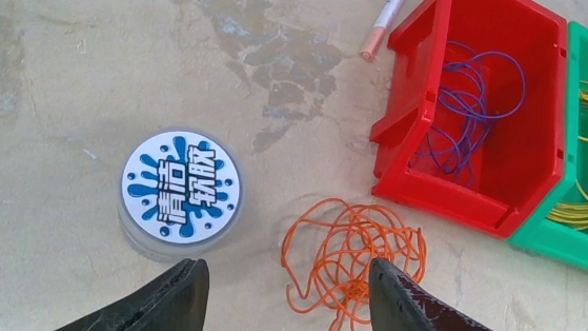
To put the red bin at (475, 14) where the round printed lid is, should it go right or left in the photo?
left
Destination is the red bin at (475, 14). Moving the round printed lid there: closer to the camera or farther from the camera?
farther
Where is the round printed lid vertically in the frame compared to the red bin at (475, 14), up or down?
down
